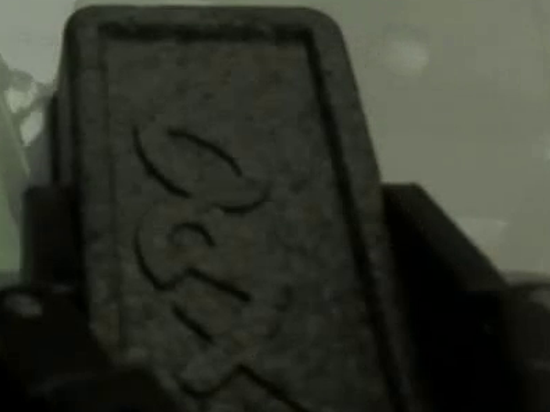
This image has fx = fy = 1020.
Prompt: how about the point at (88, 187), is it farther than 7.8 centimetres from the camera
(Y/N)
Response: Y

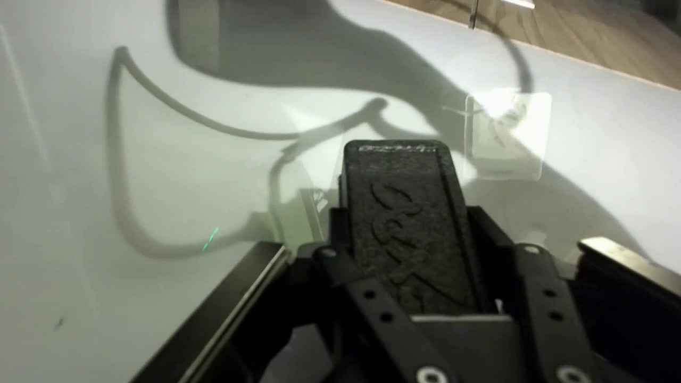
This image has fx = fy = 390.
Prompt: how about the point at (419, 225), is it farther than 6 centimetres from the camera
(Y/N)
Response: Y

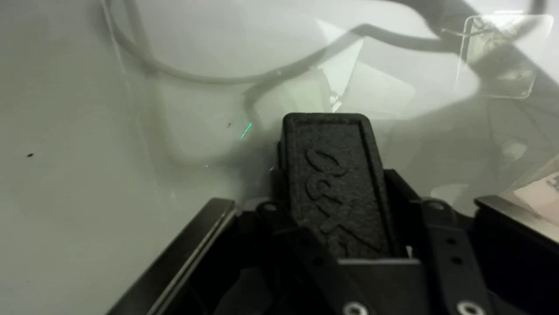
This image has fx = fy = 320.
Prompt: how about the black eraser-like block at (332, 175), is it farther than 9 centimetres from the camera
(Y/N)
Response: Y

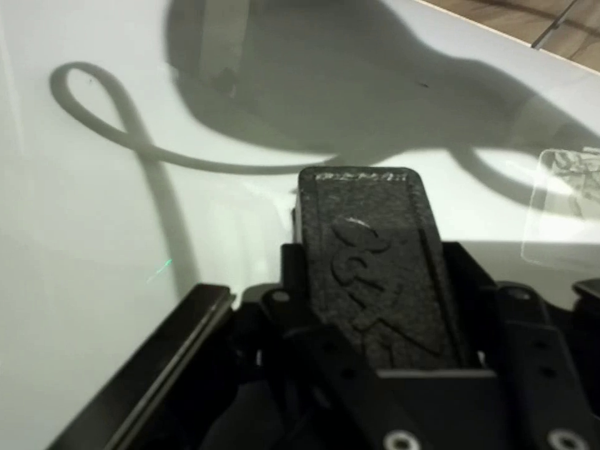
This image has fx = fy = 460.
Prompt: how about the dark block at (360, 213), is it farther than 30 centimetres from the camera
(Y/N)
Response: N

